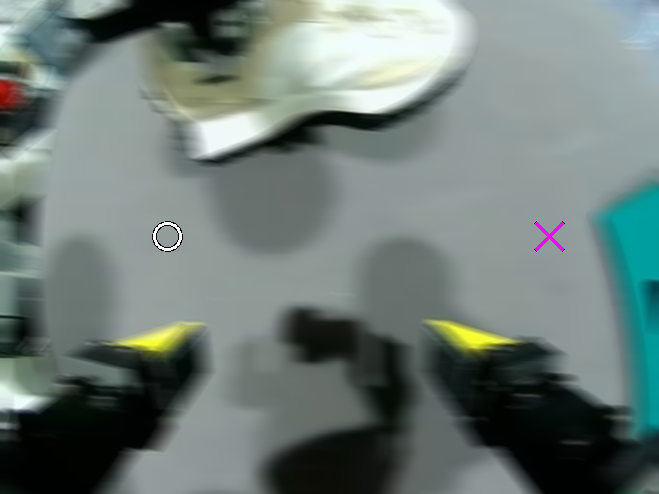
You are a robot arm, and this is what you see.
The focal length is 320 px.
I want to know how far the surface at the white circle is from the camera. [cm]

25.9 cm

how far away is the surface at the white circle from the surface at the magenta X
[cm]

34.0 cm

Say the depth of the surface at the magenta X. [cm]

23.5 cm

